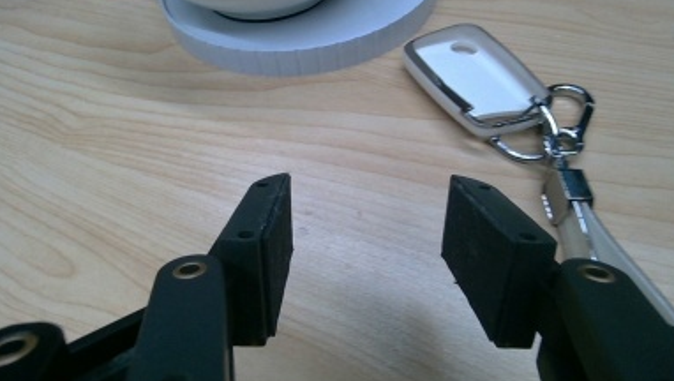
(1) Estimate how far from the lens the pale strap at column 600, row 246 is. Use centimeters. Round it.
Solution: About 12 cm.
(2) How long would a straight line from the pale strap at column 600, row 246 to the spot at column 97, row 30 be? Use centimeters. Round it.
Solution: About 28 cm.
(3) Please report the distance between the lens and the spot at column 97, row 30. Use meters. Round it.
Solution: About 0.24 m.
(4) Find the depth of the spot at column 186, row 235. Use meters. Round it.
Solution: About 0.15 m.
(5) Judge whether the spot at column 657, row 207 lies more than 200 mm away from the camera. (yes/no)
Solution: No.
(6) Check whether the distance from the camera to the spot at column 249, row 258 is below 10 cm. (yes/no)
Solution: Yes.
